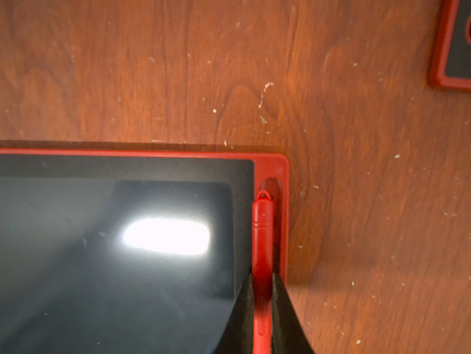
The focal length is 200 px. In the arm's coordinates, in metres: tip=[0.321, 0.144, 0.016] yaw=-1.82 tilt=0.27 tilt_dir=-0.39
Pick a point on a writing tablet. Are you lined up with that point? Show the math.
Writing tablet: pixel (82, 260)
Spot straight below the gripper: (266, 281)
Gap right in the picture: about -0.088 m
Gap up in the picture: about 0.012 m
Picture right, in the arm's axes = (cos(yaw), sin(yaw)) = (cos(-1.82), sin(-1.82)) = (-0.247, -0.969)
Picture up, in the arm's axes = (-sin(yaw), cos(yaw)) = (0.969, -0.247)
Move = gap right * picture right + gap up * picture up = -0.088 * (-0.247, -0.969) + 0.012 * (0.969, -0.247) = (0.033, 0.082) m
New position = tip + move = (0.321, 0.144) + (0.033, 0.082) = (0.354, 0.226) m
Distance to move = sqrt(0.033^2 + 0.082^2) = 0.088 m
Lined up (within 0.02 m)? 0.088 >= 0.02, so no
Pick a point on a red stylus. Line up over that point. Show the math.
Red stylus: pixel (262, 239)
Spot straight below the gripper: (266, 281)
Gap right in the picture: about -0.002 m
Gap up in the picture: about 0.028 m
Picture right, in the arm's axes = (cos(yaw), sin(yaw)) = (cos(-1.82), sin(-1.82)) = (-0.247, -0.969)
Picture up, in the arm's axes = (-sin(yaw), cos(yaw)) = (0.969, -0.247)
Move = gap right * picture right + gap up * picture up = -0.002 * (-0.247, -0.969) + 0.028 * (0.969, -0.247) = (0.028, -0.005) m
New position = tip + move = (0.321, 0.144) + (0.028, -0.005) = (0.349, 0.139) m
Distance to move = sqrt(0.028^2 + (-0.005)^2) = 0.028 m
Lined up already (within 0.02 m)? 0.028 >= 0.02, so no
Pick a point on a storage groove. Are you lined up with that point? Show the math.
Storage groove: pixel (273, 186)
Spot straight below the gripper: (266, 281)
Gap right in the picture: about 0.003 m
Gap up in the picture: about 0.046 m
Picture right, in the arm's axes = (cos(yaw), sin(yaw)) = (cos(-1.82), sin(-1.82)) = (-0.247, -0.969)
Picture up, in the arm's axes = (-sin(yaw), cos(yaw)) = (0.969, -0.247)
Move = gap right * picture right + gap up * picture up = 0.003 * (-0.247, -0.969) + 0.046 * (0.969, -0.247) = (0.044, -0.014) m
New position = tip + move = (0.321, 0.144) + (0.044, -0.014) = (0.365, 0.130) m
Distance to move = sqrt(0.044^2 + (-0.014)^2) = 0.046 m
Lined up (within 0.02 m)? 0.046 >= 0.02, so no
